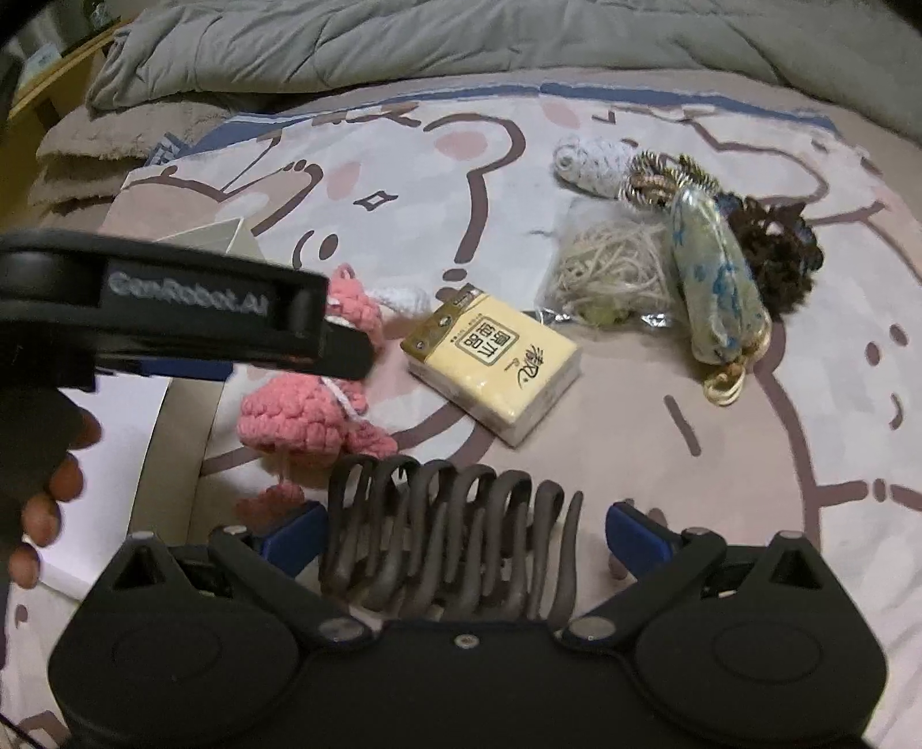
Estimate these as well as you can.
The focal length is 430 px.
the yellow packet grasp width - 74 mm.
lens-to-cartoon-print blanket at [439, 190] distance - 299 mm.
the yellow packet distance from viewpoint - 197 mm.
